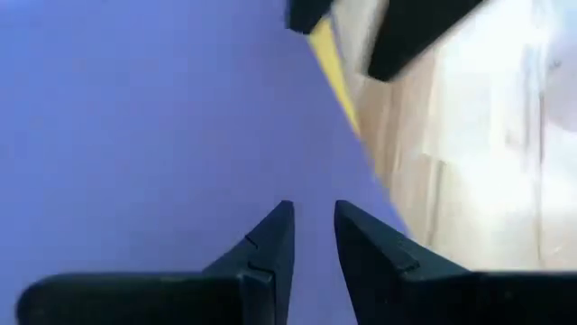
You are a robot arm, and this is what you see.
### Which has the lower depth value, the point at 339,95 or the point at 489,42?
The point at 339,95, by the look of it.

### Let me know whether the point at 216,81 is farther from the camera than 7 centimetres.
Yes.

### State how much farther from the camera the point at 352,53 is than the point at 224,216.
Approximately 3.9 centimetres.

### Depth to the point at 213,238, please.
Approximately 13.6 centimetres.

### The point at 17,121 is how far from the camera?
Close to 12.9 centimetres.

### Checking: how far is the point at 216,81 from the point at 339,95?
The distance is about 6.8 centimetres.

